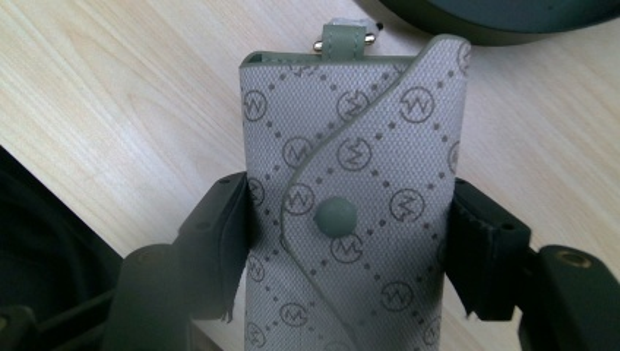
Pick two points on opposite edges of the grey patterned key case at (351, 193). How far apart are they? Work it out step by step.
Actual size ≈ 4.8 cm
Opposite edges: (252, 193), (451, 193)
Apparent size = 451 - 252 = 199 px
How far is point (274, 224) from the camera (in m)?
0.08
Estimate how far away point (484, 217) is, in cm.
7.1
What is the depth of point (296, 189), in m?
0.07
